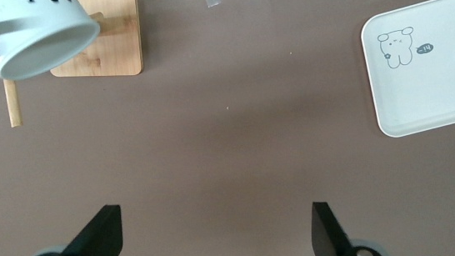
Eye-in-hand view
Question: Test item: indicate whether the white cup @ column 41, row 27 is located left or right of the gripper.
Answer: Left

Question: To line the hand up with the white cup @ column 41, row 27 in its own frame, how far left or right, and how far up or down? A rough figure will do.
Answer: Left by 16 cm, then up by 11 cm

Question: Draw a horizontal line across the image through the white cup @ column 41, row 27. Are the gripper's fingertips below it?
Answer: Yes

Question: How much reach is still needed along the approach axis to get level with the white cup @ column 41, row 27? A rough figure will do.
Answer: 13 cm

